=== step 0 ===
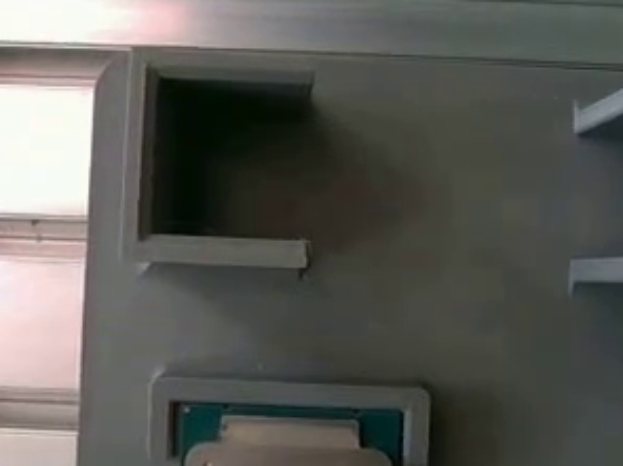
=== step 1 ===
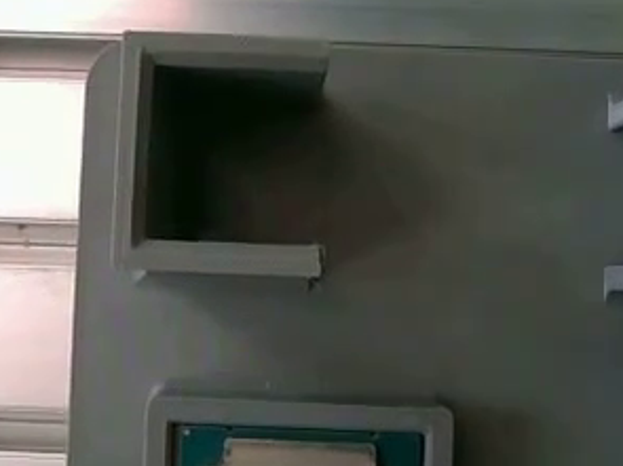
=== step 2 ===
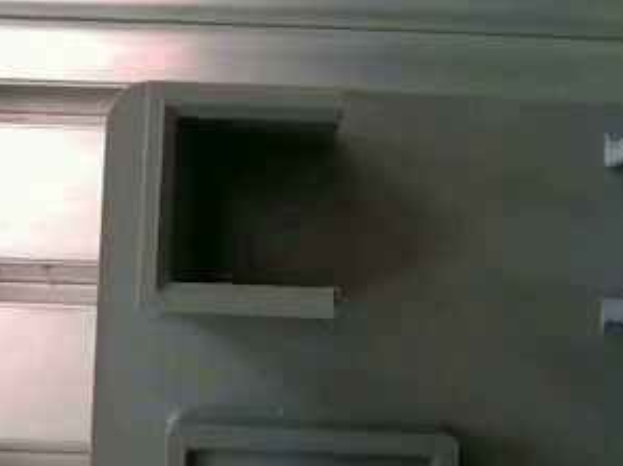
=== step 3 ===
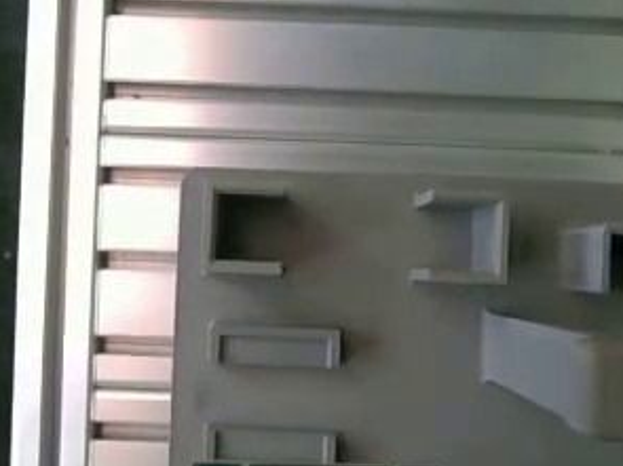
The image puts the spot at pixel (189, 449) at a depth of 379 millimeters.
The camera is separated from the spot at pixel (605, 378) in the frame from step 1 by 173 millimeters.
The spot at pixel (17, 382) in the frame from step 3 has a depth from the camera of 383 millimeters.
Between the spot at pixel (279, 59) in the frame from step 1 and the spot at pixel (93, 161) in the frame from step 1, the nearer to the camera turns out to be the spot at pixel (279, 59) in the frame from step 1.
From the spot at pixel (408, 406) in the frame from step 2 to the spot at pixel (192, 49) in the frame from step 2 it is 91 millimeters.
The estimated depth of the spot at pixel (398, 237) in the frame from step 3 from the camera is 389 millimeters.
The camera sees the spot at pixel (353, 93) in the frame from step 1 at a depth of 172 millimeters.
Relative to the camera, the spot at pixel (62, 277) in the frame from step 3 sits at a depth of 391 millimeters.
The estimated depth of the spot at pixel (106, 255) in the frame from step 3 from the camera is 392 millimeters.
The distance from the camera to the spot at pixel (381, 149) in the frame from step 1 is 172 millimeters.
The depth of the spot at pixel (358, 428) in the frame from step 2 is 178 millimeters.
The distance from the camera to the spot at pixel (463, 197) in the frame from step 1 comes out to 172 millimeters.
